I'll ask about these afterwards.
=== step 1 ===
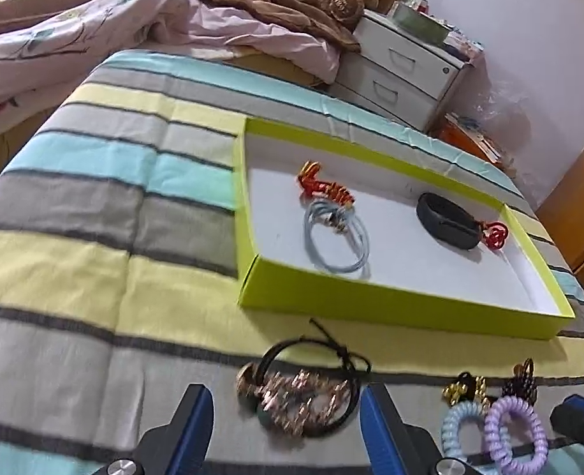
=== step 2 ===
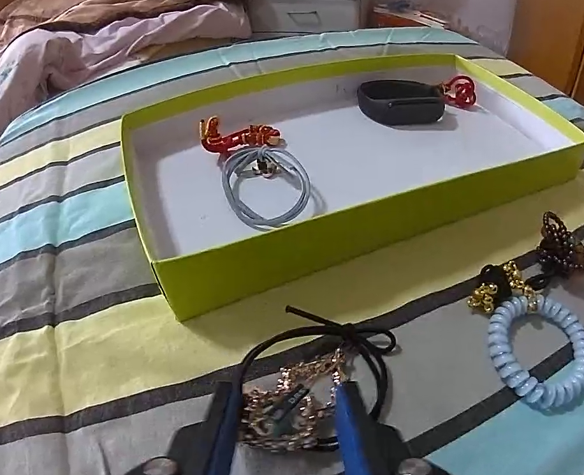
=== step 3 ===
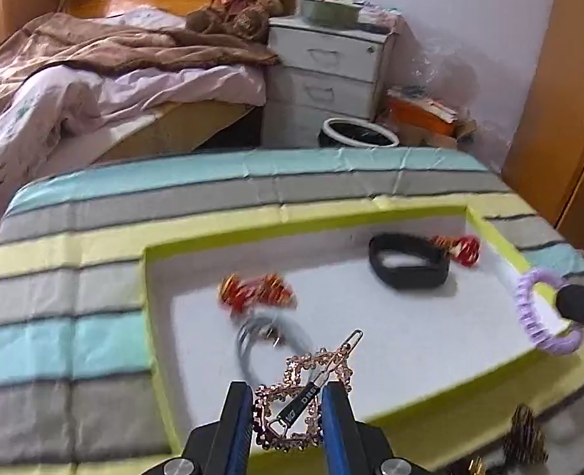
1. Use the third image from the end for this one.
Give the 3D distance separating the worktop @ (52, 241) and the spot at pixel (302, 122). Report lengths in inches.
11.0 in.
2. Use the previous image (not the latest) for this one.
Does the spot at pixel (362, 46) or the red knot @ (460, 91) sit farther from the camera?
The spot at pixel (362, 46).
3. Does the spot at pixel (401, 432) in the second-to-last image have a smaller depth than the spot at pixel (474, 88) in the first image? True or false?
True.
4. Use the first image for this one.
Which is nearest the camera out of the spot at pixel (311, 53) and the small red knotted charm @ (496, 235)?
The small red knotted charm @ (496, 235).
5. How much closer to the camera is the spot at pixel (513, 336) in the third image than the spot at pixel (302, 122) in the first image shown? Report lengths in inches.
5.3 in.
